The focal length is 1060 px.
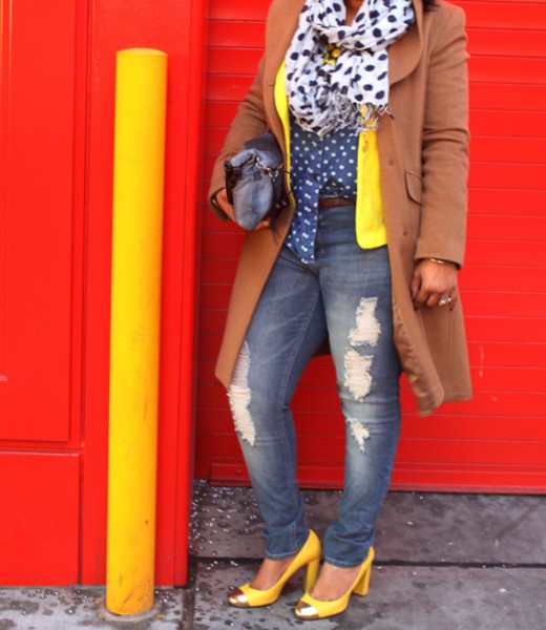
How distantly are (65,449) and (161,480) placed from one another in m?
0.29

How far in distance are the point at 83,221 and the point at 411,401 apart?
1.51 metres

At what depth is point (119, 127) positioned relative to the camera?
2764 mm

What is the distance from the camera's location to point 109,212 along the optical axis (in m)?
2.93

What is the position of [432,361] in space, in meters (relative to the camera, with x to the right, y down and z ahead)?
(0.44, 0.13, 2.93)

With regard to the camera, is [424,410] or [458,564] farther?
[458,564]

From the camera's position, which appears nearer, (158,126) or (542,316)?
(158,126)

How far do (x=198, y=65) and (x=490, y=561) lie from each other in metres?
1.86

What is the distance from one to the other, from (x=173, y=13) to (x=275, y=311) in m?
0.86

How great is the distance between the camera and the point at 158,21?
2.85 m

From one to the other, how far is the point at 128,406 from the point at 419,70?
1.20 meters

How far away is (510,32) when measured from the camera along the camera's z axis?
3.63 metres

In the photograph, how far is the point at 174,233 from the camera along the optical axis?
116 inches

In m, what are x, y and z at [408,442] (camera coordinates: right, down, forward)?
(0.51, 0.47, 3.93)

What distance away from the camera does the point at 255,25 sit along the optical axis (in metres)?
3.59

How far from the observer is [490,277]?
3.80m

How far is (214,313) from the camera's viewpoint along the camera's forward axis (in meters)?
3.79

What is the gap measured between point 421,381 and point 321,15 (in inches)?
39.9

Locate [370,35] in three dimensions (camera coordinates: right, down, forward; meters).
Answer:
(0.25, -0.72, 2.71)

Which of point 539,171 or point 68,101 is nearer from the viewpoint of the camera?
point 68,101

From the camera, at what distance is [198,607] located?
311 centimetres
